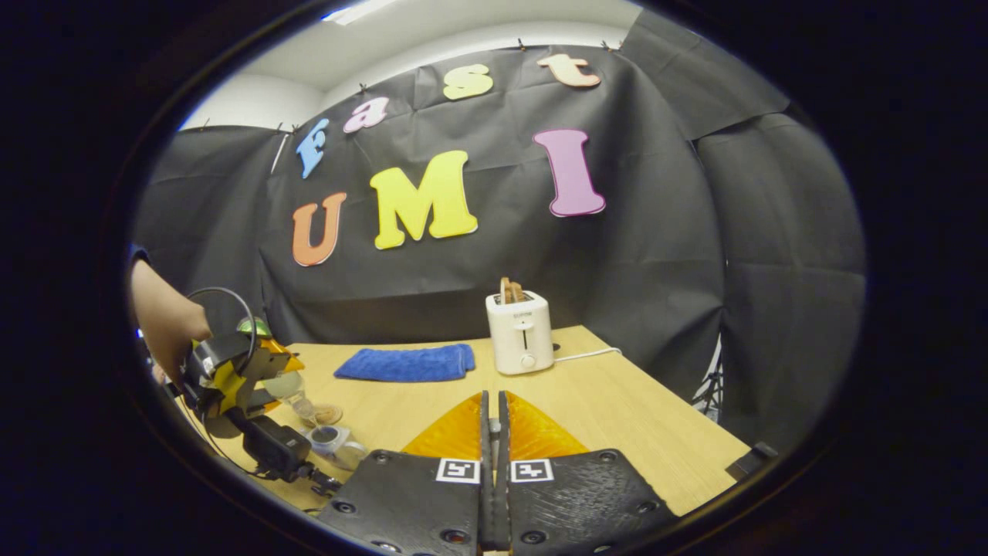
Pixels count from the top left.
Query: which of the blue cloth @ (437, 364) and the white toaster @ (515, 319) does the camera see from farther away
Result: the blue cloth
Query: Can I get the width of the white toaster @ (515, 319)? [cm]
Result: 12.1 cm
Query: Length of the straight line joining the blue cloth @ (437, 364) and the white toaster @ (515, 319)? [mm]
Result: 238 mm
